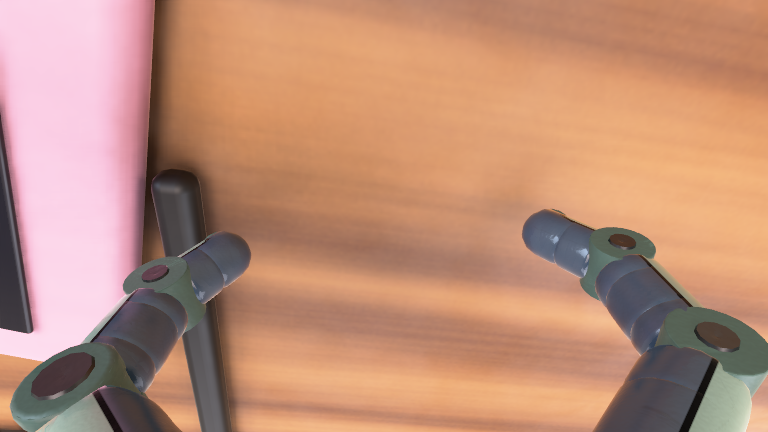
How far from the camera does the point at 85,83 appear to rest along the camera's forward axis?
7.9cm

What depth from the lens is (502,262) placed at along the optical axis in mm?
125

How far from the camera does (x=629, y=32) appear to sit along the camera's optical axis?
8.9 cm

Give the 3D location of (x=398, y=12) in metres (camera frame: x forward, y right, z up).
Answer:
(0.086, 0.003, 0.045)

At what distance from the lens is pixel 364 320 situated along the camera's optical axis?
0.14 meters

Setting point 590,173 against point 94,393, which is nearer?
point 94,393

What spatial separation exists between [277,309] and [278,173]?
0.05 m

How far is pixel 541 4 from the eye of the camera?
86 mm

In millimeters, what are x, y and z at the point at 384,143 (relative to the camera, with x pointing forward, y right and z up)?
(102, 0, 19)

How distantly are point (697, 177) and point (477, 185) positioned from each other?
63mm

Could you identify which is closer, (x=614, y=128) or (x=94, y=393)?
(x=94, y=393)

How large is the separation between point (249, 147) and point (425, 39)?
52 mm

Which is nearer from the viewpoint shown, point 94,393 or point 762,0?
point 94,393

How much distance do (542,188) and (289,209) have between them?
0.241 ft

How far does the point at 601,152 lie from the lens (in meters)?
0.10

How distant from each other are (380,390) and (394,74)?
0.414 ft

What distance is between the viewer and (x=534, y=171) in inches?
4.25

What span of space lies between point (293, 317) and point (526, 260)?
0.08 metres

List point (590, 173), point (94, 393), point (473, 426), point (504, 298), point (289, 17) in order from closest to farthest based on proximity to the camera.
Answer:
1. point (94, 393)
2. point (289, 17)
3. point (590, 173)
4. point (504, 298)
5. point (473, 426)

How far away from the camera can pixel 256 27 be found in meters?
0.09

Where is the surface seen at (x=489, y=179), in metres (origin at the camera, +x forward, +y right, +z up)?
(0.109, 0.030, 0.010)

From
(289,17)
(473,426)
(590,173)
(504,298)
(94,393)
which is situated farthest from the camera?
(473,426)

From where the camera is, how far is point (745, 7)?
0.09 metres
